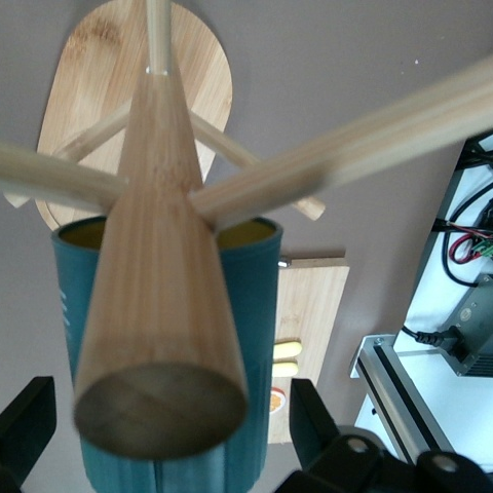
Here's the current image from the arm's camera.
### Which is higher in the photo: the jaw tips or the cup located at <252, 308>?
The cup located at <252, 308> is higher in the photo.

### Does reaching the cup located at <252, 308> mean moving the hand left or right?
The answer is right.

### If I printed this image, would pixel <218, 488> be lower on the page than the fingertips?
Yes.

